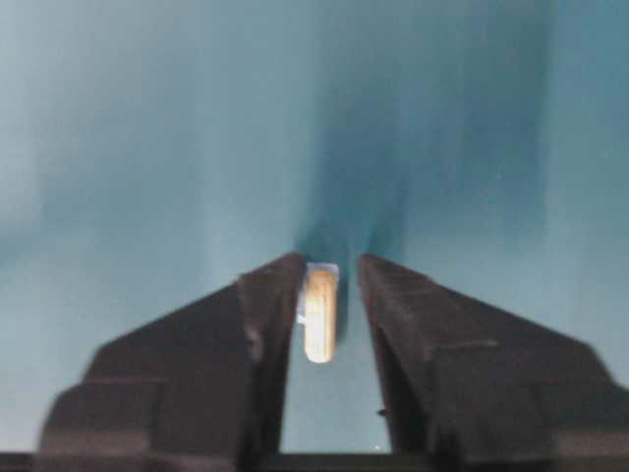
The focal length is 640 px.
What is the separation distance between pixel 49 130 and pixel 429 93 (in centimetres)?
9.4

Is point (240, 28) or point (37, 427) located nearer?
point (240, 28)

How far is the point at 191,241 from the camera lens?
16.5 centimetres

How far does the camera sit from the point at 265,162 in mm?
159

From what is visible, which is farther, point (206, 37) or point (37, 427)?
point (37, 427)

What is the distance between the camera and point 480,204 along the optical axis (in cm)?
16.1

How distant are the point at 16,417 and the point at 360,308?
0.332 ft

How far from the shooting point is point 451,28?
15.0 cm

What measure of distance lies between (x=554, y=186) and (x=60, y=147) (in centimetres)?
12.4

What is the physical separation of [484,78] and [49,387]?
0.463ft

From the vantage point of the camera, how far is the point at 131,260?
166 millimetres

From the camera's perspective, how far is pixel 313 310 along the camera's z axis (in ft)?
0.537

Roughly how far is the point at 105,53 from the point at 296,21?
0.152 ft

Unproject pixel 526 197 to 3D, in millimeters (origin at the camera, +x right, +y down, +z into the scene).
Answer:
(54, -12, 160)

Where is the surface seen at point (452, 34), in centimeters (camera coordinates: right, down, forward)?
(3.3, -4.9, 15.0)

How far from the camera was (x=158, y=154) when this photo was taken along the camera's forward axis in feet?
0.521

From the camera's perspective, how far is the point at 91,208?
16.3 centimetres

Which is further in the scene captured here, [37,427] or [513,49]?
[37,427]

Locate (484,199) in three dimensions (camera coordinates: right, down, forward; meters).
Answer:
(0.044, -0.011, 0.161)

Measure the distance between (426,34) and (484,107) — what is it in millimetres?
22

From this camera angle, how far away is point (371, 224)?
0.163m
